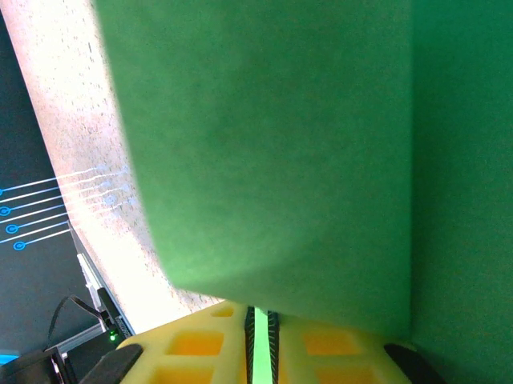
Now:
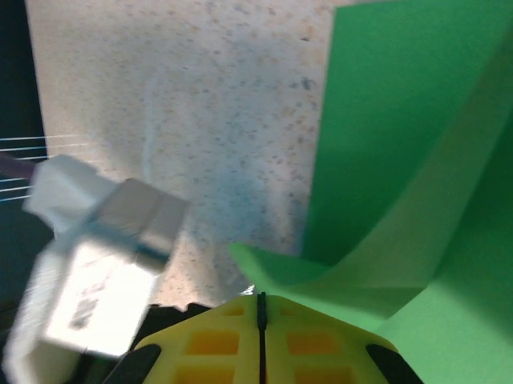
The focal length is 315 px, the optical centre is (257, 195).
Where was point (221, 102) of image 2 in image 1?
hidden
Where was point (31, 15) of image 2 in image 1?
[21, 67]
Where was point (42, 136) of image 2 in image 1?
[55, 177]
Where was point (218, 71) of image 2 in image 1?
hidden
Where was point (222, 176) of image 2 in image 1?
hidden
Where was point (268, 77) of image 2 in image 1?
hidden
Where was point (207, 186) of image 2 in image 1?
hidden
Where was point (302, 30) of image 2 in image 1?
hidden
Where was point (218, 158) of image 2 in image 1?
hidden
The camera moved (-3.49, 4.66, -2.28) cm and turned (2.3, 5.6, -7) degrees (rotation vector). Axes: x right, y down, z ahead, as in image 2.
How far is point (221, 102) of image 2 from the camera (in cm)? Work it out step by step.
Match in image 1: hidden, so can't triangulate
Estimated depth: about 16.0 cm
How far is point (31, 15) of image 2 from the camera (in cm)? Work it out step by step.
Match in image 1: (21, 67)
Lens distortion: small
Without the rotation = (21, 67) rotated by (-2.3, -5.6, 7) degrees = (-8, 41)
Shift in x = -8 - 31 = -39 px
Pixels from centre = -8 - 257 = -265 px
Depth = (focal length * move right - pixels from centre * move ahead) / shift = (315 * (-3.49) - (-265) * (-2.28)) / (-39) = (-1099.35 - 604.2) / (-39) = -1703.55 / (-39) = 43.7 cm
